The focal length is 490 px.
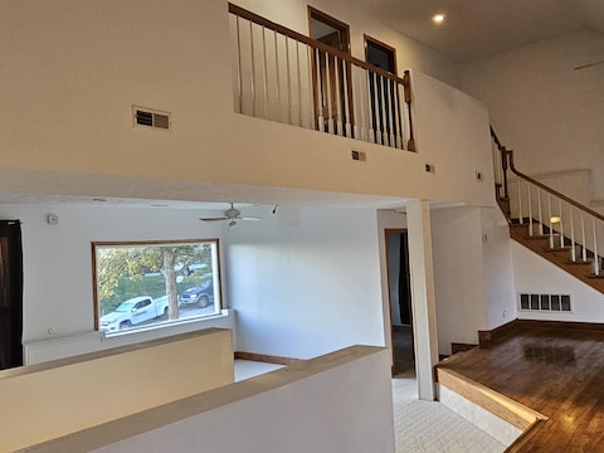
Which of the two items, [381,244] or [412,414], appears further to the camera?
[381,244]

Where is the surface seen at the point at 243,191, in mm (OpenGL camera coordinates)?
(-469, 279, -3925)

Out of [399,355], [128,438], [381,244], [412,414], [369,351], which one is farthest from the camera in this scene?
[399,355]

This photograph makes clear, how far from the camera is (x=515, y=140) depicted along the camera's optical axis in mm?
8750

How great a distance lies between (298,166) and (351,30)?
344 cm

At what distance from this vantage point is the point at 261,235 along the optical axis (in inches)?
311

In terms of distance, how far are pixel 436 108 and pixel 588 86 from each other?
3765mm

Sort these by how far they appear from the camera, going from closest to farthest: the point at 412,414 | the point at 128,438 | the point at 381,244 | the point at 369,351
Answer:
the point at 128,438
the point at 369,351
the point at 412,414
the point at 381,244

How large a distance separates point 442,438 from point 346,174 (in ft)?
8.36

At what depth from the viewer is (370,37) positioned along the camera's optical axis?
6.90m

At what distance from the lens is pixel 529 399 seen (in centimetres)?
431

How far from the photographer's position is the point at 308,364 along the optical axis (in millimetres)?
2867

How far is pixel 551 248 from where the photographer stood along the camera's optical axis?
7434 mm

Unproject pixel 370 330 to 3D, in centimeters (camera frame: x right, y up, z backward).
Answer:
(91, -138, -646)

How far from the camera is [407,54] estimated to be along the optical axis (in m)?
7.70

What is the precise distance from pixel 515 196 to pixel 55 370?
7496mm

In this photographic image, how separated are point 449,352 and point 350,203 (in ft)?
9.98

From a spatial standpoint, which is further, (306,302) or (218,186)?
(306,302)

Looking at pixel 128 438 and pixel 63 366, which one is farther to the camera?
pixel 63 366

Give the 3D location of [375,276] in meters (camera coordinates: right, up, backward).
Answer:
(0.97, -0.66, -6.41)

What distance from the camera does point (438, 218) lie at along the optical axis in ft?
23.7

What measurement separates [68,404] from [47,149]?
2.00 metres

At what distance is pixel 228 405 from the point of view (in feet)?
7.14
